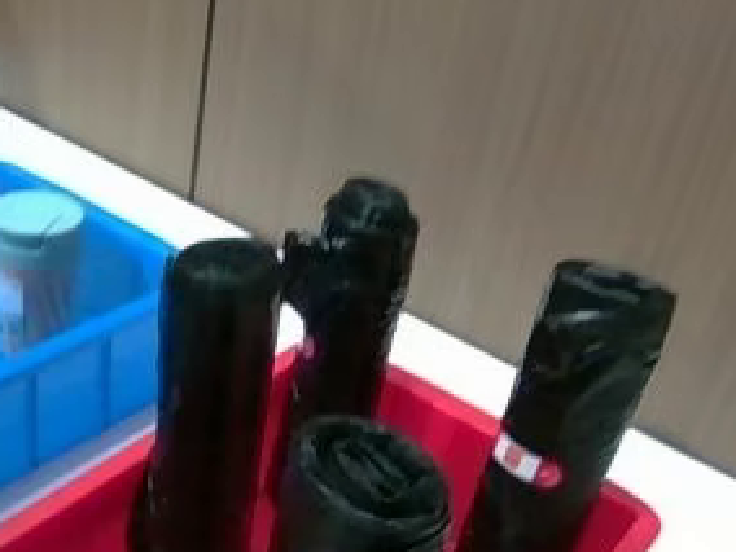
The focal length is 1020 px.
Depth reading at point (x=172, y=291) (meters)?
Answer:
That's 0.331m.
Estimate depth: point (x=581, y=244). I need it in meters.
Answer:
Roughly 0.582m from the viewpoint.
what is the distance from camera to point (x=555, y=34) minus the distance to point (x=369, y=511)
I need it in meters.
Answer:
Point (x=555, y=34) is farther by 0.294m.
